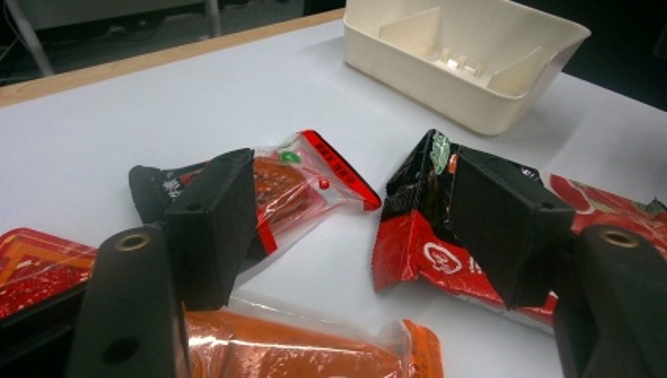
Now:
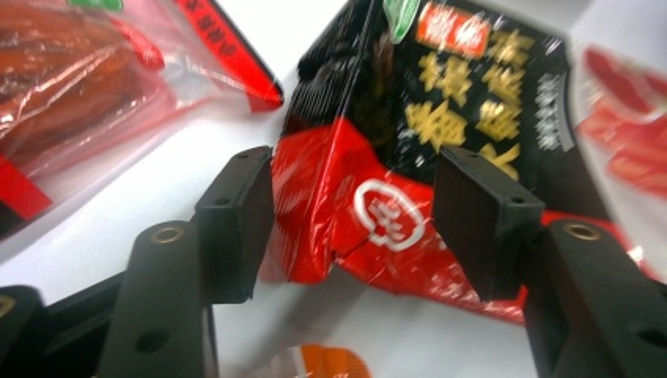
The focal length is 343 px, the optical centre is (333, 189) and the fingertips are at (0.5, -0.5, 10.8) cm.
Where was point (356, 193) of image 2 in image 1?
[424, 247]
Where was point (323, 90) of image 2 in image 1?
[402, 198]
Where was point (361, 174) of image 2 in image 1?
[425, 238]
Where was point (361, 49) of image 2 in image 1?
[421, 178]
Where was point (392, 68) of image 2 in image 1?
[437, 187]
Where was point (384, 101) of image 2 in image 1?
[434, 204]
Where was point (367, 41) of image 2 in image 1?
[423, 174]
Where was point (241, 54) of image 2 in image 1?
[357, 182]
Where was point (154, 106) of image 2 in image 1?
[318, 206]
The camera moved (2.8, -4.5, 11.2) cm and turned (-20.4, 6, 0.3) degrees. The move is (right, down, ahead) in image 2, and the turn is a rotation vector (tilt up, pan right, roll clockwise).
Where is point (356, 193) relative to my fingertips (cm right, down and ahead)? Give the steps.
Same point in image 1: (424, 247)
Lens distortion: small
With the camera's turn undone = (424, 247) rotated by (20.4, -6, -0.3) degrees = (386, 123)
Shift in y = 123 - 193 = -70 px
Pixels from centre = 123 - 189 = -66 px
Depth = (focal length · move down - pixels from centre · move ahead) / shift = (343 · (-4.5) - (-66) · 11.2) / (-70) = (-1543.5 - (-739.2)) / (-70) = -804.3 / (-70) = 11.5 cm
Right of the camera = (x - centre x) · depth / focal length = (356 - 333) · 11.5 / 343 = 0.8 cm
Down from the camera = (y - centre y) · depth / focal length = (193 - 189) · 11.5 / 343 = 0.1 cm
From the fingertips = (right, down, depth) - fingertips = (0.8, 0.1, 11.5) - (0.5, -0.5, 10.8) = (0.3, 0.6, 0.7) cm
Between the fingers? yes
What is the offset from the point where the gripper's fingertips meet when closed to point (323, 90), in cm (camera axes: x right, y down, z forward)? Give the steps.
Same point in image 1: (402, 198)
Lens distortion: small
With the camera's turn undone = (402, 198) rotated by (20.4, -6, -0.3) degrees = (367, 72)
Shift in x = 367 - 323 = 44 px
Pixels from centre = 367 - 333 = 34 px
Depth = (focal length · move right - pixels from centre · move ahead) / shift = (343 · 2.8 - 34 · 11.2) / 44 = (960.4 - 380.8) / 44 = 579.6 / 44 = 13.2 cm
Right of the camera = (x - centre x) · depth / focal length = (323 - 333) · 13.2 / 343 = -0.4 cm
Down from the camera = (y - centre y) · depth / focal length = (90 - 189) · 13.2 / 343 = -3.8 cm
From the fingertips = (right, down, depth) - fingertips = (-0.4, -3.8, 13.2) - (0.5, -0.5, 10.8) = (-0.9, -3.3, 2.4) cm
Between the fingers? no
